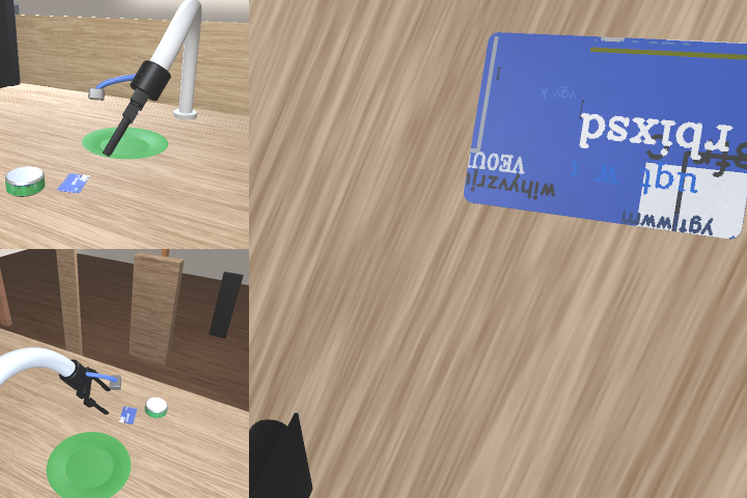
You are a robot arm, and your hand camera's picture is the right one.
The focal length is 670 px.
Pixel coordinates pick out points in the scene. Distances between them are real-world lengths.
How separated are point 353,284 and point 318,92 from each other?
68 mm

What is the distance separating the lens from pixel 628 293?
0.619ft

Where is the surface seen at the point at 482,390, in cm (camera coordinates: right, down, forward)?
(-0.5, 4.3, 20.7)

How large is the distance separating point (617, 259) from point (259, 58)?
0.153 m

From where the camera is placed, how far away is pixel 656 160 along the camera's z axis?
0.187m

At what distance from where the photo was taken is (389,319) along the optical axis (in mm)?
223

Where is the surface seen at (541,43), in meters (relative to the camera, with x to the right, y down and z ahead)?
(0.013, -0.063, 0.204)

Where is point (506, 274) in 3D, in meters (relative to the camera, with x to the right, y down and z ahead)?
(0.003, 0.008, 0.206)

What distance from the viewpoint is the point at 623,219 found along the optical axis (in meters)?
0.190

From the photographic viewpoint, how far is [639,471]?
0.185 meters

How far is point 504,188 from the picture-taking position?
0.679ft

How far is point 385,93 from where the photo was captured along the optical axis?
0.751 feet

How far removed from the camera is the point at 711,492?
0.176 metres

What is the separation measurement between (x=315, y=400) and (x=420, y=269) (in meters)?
0.060

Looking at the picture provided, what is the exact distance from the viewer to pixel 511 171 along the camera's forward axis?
206 mm
